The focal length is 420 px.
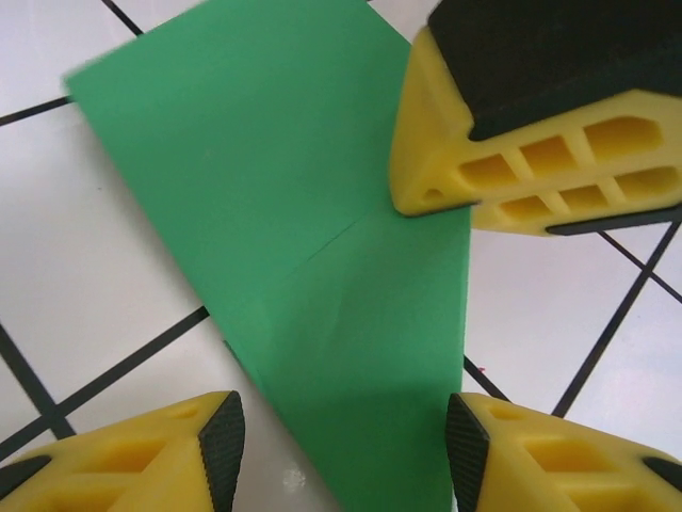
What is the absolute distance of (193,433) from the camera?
2.80 inches

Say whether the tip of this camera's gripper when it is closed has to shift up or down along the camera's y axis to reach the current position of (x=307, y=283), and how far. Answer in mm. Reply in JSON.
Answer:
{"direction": "up", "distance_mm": 27}

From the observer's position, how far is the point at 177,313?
0.127 meters

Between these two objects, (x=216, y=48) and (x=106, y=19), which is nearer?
(x=216, y=48)

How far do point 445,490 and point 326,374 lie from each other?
0.040 meters

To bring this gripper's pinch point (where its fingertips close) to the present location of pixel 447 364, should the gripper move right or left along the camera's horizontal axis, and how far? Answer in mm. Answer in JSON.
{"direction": "right", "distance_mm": 25}

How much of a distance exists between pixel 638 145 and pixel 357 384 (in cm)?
7.8

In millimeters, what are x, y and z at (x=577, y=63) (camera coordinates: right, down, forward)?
(35, -29, 61)

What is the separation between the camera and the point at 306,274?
11.7cm

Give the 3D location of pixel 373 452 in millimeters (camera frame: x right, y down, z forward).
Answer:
(9, 49, 106)

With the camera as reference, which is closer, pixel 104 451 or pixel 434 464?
pixel 104 451

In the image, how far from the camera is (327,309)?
113mm

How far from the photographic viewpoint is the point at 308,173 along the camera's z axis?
0.407ft

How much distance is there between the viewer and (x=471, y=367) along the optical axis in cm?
14.0

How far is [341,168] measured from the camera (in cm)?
12.3

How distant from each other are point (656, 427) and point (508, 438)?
4.51 inches

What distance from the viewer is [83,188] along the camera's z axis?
0.140 meters

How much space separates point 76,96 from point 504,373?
0.170 meters

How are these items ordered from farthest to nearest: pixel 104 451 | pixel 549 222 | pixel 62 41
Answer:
pixel 62 41, pixel 549 222, pixel 104 451

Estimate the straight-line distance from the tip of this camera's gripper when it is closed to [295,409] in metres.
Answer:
0.024

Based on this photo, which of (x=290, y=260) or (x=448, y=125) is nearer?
(x=448, y=125)

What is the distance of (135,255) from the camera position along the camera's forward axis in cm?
13.3

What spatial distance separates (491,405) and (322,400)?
0.149 ft

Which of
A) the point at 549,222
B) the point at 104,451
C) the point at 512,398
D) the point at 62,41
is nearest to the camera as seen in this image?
the point at 104,451

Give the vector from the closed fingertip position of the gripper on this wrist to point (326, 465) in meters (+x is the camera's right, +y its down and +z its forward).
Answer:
(-0.005, 0.020, 0.017)

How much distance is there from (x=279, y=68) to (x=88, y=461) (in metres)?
0.117

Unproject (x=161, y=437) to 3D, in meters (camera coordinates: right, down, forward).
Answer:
(-0.030, 0.030, 0.070)
